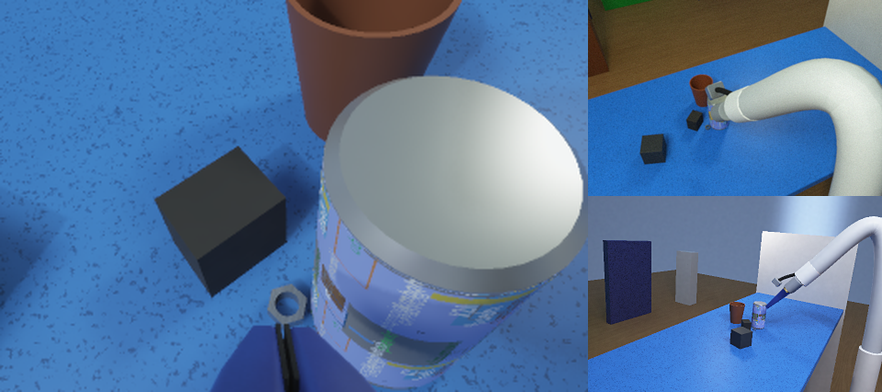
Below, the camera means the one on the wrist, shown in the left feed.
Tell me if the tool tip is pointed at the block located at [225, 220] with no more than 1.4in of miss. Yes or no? Yes
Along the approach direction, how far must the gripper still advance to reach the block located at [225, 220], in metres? 0.10m
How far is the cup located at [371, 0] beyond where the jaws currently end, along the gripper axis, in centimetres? 17cm
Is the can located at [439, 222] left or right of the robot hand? Right
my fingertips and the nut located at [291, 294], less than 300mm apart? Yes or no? Yes
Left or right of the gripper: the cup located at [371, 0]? Right
